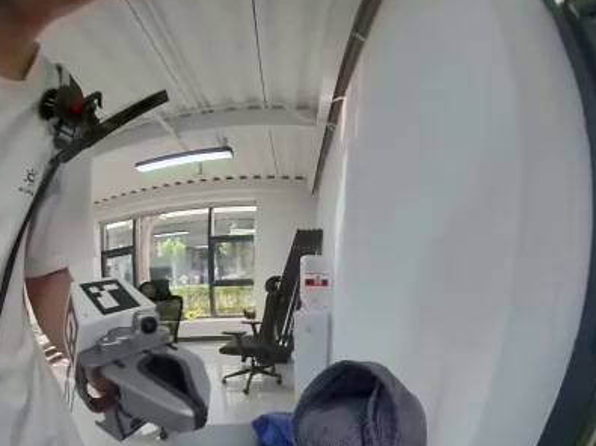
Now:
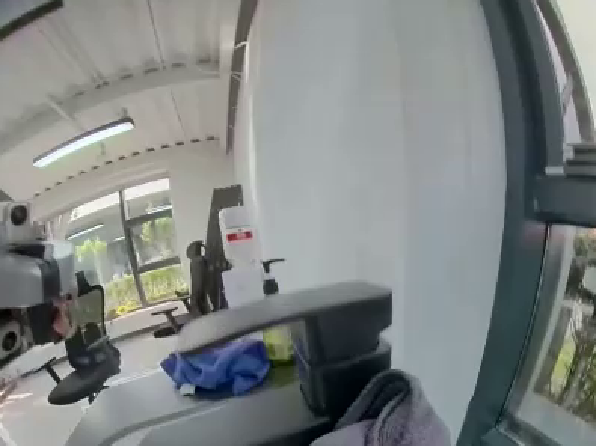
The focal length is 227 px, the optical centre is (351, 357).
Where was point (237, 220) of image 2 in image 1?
[317, 268]
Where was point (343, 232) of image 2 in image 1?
[429, 348]
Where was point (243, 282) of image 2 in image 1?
[312, 325]
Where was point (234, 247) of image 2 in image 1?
[309, 292]
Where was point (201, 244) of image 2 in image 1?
[278, 279]
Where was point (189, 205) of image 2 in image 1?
[271, 236]
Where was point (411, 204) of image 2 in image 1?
[497, 366]
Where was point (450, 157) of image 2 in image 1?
[537, 320]
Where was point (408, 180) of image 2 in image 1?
[500, 347]
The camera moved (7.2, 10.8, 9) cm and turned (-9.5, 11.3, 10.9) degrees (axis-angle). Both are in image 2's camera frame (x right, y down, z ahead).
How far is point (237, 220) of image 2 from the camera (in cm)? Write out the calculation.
In image 1: (317, 268)
Lens distortion: too large to triangulate
Depth ≈ 142.5 cm
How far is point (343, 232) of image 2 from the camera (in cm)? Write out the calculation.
In image 1: (429, 348)
Lens distortion: too large to triangulate
Depth ≈ 38.1 cm
